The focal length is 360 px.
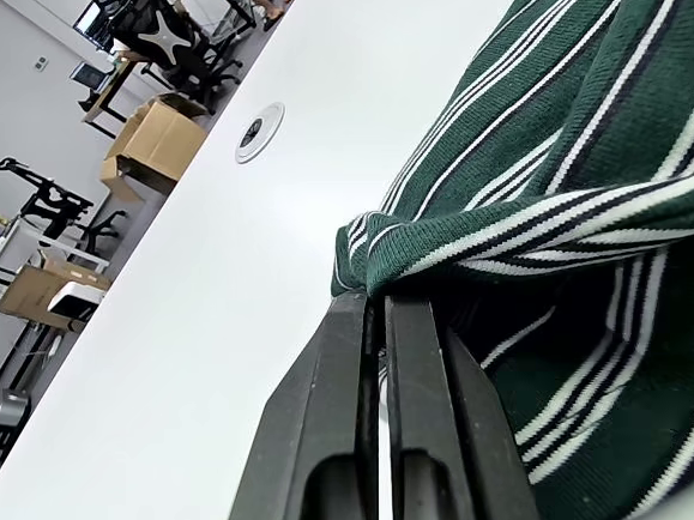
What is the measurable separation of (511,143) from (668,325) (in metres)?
0.07

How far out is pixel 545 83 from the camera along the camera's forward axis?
118 millimetres

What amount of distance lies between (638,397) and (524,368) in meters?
0.02

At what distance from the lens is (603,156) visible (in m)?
0.08

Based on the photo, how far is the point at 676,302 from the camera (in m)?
0.07

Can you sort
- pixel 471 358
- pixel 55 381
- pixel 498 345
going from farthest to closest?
pixel 55 381
pixel 498 345
pixel 471 358

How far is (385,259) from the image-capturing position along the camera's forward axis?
7.9 cm

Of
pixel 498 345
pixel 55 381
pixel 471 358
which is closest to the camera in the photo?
pixel 471 358

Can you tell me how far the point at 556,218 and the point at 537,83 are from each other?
75mm

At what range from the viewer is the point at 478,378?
61mm

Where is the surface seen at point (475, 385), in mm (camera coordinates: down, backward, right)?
(21, -59, 22)

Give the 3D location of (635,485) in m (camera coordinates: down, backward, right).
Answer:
(0.047, -0.071, 0.060)

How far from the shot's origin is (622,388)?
0.08 metres

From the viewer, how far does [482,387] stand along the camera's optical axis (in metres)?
0.06

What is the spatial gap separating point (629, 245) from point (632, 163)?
0.02 m

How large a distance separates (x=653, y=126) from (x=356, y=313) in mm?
75

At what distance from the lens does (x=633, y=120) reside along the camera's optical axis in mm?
78

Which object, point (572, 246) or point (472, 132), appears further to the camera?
point (472, 132)

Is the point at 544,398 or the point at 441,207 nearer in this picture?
the point at 544,398

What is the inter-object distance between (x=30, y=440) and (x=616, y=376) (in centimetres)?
50.8

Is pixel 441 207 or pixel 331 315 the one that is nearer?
pixel 331 315

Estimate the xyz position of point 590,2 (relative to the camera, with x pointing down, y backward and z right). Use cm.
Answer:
(-8.7, -12.3, 8.2)

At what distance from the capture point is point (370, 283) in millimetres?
82
